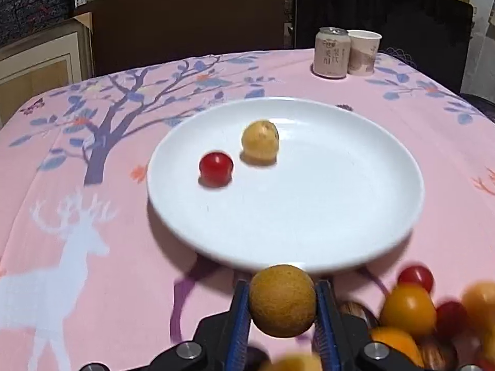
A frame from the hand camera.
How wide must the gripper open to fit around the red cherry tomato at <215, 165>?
About 3.1 centimetres.
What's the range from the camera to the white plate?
About 29.7 centimetres.
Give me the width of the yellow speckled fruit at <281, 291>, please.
About 2.3 centimetres.
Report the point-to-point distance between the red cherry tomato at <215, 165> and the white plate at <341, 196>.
About 12.1 centimetres.
